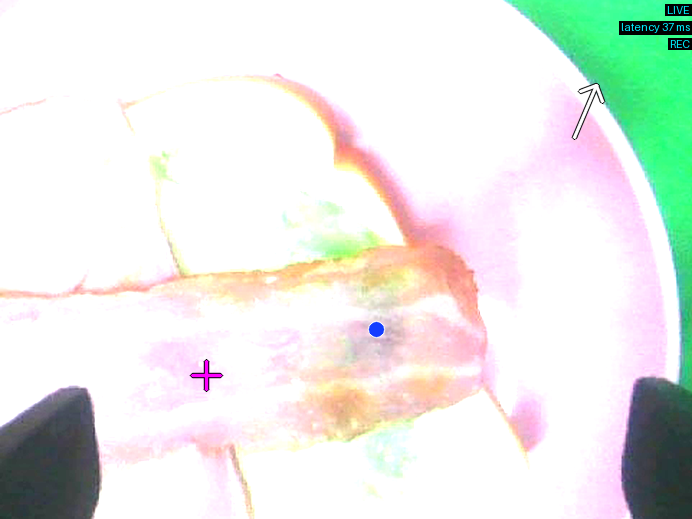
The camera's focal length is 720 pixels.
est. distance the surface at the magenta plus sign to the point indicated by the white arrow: 123 mm
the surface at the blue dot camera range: 172 mm
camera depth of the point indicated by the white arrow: 187 mm
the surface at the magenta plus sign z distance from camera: 167 mm
